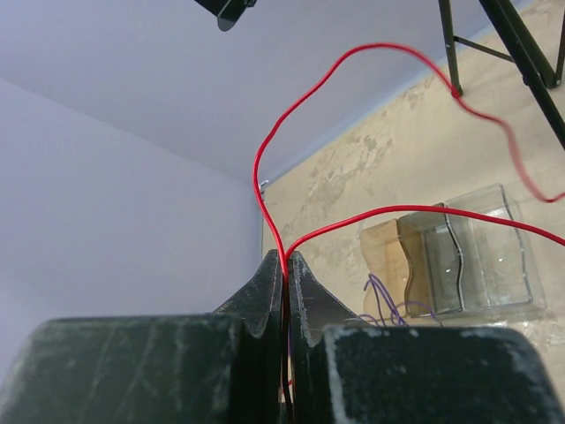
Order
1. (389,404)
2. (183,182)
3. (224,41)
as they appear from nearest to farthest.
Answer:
(389,404) → (224,41) → (183,182)

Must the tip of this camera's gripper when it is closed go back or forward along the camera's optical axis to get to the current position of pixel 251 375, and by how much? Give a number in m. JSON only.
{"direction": "back", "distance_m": 0.100}

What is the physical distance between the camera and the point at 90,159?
0.824 meters

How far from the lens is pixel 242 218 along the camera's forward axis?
105.9 cm

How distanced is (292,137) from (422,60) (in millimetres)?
361

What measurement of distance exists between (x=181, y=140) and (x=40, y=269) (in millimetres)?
454

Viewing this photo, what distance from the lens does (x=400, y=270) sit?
0.609m

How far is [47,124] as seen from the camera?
31.04 inches

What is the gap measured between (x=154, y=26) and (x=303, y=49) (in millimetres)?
291

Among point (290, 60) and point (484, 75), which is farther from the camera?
point (290, 60)

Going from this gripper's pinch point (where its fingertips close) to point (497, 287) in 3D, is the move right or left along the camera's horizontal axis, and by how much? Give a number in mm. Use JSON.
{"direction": "right", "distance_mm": 292}

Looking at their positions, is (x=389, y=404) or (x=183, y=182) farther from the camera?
(x=183, y=182)

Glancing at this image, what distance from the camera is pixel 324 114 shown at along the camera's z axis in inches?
33.33

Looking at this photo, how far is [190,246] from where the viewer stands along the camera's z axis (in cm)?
91.2

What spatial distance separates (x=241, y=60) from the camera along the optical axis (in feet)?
2.375

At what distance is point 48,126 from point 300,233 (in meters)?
0.636

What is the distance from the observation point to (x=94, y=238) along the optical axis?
76.6cm

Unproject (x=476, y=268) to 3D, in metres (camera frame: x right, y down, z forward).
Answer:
(0.276, 0.076, 0.510)

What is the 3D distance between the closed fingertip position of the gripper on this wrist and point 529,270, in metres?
0.447

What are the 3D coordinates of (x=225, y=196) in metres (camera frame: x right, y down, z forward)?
(-0.192, -0.063, 1.049)

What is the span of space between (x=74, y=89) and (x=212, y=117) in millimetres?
317

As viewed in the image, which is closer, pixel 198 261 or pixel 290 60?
pixel 290 60

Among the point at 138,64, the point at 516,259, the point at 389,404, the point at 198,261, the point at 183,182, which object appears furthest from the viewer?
the point at 183,182

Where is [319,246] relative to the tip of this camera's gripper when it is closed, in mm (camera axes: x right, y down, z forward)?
(69, 48, 647)

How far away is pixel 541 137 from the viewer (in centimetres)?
49.2

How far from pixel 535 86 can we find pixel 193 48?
60.1cm

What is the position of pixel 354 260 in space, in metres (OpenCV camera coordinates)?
(0.131, 0.086, 0.701)
